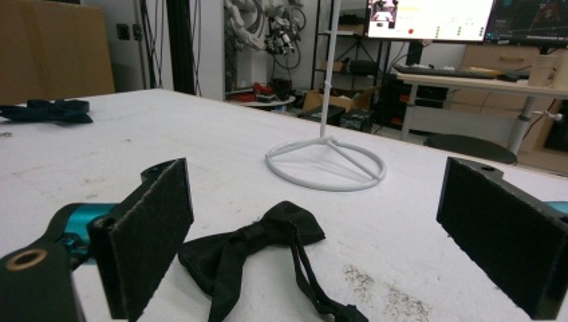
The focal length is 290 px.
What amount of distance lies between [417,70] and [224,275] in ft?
5.098

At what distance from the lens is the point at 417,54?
5.517ft

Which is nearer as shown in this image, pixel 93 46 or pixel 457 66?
pixel 93 46

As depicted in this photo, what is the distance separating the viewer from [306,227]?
0.206 m

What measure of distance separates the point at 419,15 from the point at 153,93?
1466 millimetres

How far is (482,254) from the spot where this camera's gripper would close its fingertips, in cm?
6.0

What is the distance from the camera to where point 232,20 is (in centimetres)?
274.7

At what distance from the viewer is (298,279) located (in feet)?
0.555

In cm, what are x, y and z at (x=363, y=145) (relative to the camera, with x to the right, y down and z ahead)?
(11.0, -2.0, 40.4)

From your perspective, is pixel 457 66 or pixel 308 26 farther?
pixel 308 26

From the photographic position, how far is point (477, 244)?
82 millimetres

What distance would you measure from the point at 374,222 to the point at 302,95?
3211 millimetres

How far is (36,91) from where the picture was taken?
1.597 metres

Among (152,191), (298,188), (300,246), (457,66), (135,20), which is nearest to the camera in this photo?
(152,191)

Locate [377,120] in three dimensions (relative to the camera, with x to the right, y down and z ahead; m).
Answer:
(0.931, -0.403, 2.924)

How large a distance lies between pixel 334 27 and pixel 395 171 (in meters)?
0.169

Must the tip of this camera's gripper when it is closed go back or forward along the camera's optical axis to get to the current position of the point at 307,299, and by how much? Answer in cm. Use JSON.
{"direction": "forward", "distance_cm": 4.9}

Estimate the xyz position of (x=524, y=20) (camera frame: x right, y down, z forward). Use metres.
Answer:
(1.175, -0.682, 1.417)

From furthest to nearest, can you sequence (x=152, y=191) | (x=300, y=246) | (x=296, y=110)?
(x=296, y=110) > (x=300, y=246) > (x=152, y=191)

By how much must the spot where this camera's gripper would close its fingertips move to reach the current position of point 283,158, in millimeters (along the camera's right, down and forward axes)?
(-10, -8, 235)

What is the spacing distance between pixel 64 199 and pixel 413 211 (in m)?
0.296

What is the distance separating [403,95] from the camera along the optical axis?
104.04 inches

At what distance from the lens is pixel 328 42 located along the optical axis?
3323 mm

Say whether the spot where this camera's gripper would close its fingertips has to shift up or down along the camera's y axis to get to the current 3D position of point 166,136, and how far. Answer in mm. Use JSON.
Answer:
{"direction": "up", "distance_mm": 40}

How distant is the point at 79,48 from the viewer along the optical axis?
5.641ft

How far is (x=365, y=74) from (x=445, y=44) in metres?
0.751

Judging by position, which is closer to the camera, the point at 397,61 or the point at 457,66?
the point at 457,66
